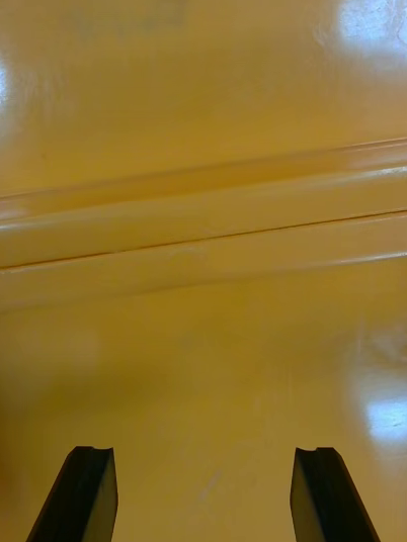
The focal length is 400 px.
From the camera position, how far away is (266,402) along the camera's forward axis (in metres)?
0.216

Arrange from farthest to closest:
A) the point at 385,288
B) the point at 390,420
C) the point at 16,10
the point at 390,420 > the point at 385,288 > the point at 16,10

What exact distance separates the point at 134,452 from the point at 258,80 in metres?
0.202

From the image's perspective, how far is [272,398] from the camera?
21.6 centimetres

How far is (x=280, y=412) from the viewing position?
0.218 m

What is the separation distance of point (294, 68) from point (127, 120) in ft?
0.251

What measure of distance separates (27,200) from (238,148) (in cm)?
9.8

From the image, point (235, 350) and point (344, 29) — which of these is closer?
point (344, 29)

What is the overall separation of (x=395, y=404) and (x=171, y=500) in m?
0.138

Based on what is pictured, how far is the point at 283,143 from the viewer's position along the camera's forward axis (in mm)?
179

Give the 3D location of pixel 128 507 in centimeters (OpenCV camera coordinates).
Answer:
(-4.4, 13.8, 23.4)

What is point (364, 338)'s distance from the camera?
207 mm

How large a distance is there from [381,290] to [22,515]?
241mm

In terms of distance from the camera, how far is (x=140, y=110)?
0.175m

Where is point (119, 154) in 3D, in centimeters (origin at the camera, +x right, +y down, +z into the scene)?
(-3.8, -5.3, 18.0)

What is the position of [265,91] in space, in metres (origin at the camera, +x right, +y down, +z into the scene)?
(0.027, -0.079, 0.174)

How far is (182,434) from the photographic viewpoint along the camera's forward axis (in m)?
0.221

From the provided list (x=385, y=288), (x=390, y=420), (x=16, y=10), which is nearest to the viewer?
(x=16, y=10)

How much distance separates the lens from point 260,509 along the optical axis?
0.774ft

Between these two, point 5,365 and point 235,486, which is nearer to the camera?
point 5,365

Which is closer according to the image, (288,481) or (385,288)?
(385,288)

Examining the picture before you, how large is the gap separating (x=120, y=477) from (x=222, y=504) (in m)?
0.061

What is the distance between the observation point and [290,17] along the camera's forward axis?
16.6 centimetres
